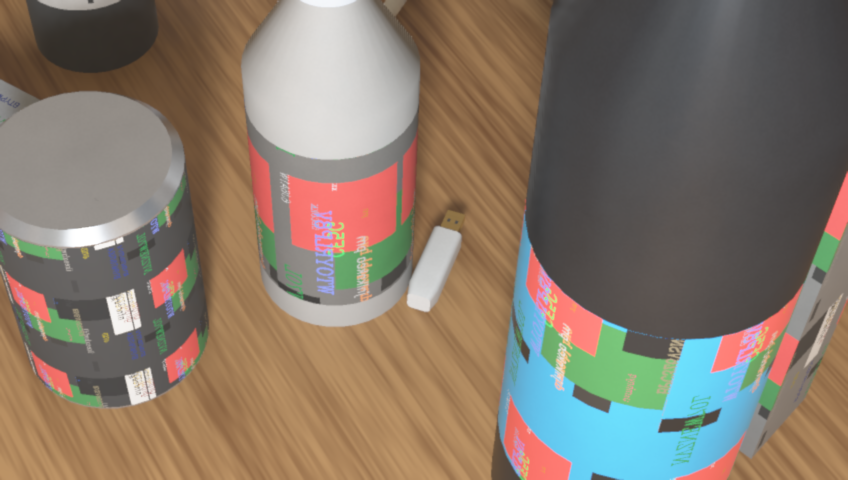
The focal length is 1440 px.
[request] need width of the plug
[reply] 1.4 cm
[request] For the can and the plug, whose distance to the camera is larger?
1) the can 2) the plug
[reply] 2
